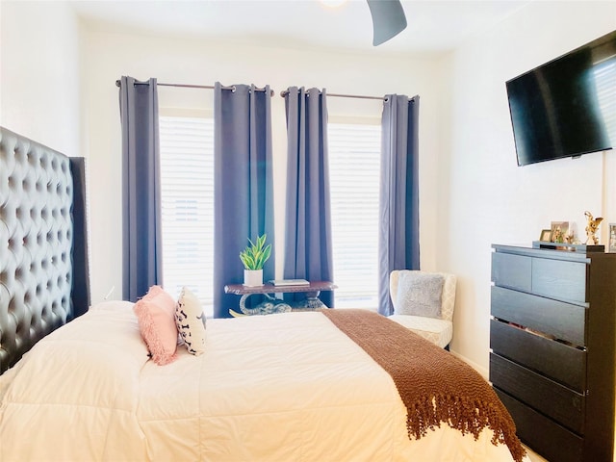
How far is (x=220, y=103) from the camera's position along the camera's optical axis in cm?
341

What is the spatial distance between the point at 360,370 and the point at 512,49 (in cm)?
278

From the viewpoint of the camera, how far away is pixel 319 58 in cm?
372

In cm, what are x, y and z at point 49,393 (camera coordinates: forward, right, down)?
(140, -95, 59)

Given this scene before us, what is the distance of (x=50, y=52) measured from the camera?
2416 mm

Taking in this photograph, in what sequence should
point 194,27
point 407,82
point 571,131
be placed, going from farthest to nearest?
point 407,82
point 194,27
point 571,131

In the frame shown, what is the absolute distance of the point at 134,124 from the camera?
3250mm

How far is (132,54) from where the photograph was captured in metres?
3.37

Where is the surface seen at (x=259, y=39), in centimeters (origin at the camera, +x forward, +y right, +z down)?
(344, -44, -172)

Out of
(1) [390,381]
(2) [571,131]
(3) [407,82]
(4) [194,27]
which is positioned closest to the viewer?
(1) [390,381]

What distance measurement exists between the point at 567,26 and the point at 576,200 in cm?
116

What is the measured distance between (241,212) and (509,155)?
2.29 meters

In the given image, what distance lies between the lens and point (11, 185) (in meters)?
1.61

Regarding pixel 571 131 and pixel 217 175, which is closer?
pixel 571 131

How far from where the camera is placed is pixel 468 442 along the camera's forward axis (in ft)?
5.05

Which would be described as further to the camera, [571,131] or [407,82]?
[407,82]

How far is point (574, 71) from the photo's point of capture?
7.51 feet

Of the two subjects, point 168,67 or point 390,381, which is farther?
point 168,67

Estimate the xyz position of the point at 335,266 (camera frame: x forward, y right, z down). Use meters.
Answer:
(3.89, 0.28, 0.36)

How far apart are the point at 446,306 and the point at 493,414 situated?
6.55ft

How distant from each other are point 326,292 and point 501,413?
217 centimetres

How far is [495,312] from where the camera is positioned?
2561 mm

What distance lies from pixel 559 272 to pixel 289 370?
1.57m
